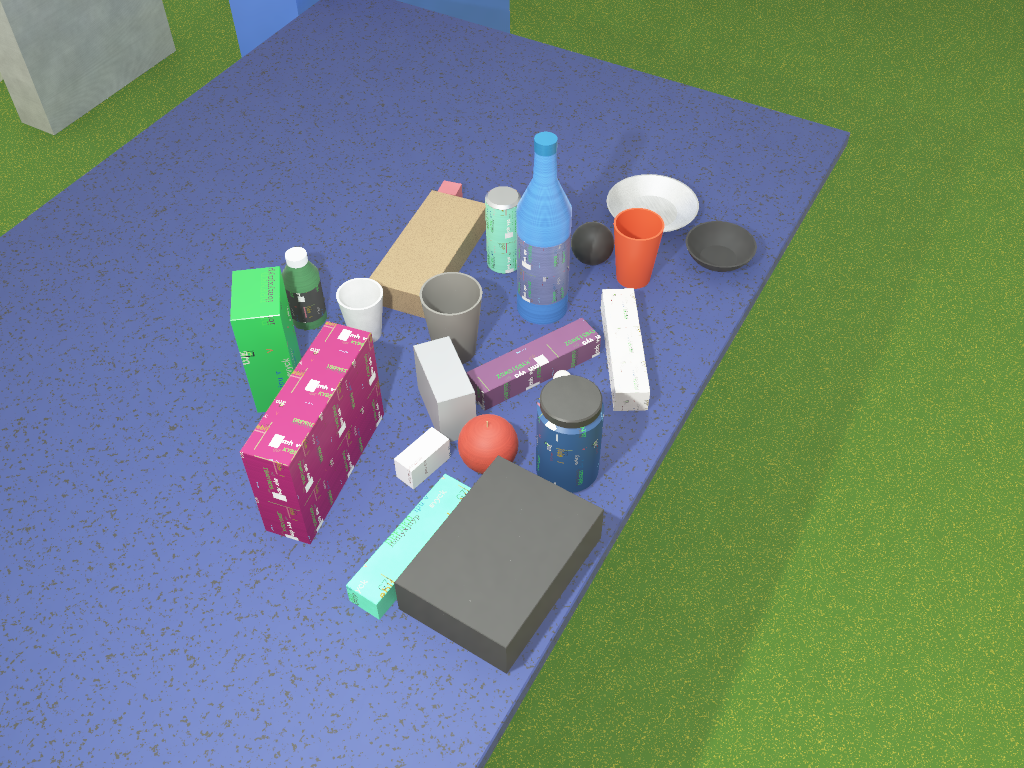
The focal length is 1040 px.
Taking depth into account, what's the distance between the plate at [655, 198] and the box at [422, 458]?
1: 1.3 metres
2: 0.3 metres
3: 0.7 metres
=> 3
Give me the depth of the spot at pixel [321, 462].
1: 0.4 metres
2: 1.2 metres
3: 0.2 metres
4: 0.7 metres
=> 2
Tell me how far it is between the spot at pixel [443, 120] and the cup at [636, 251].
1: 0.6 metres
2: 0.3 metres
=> 1
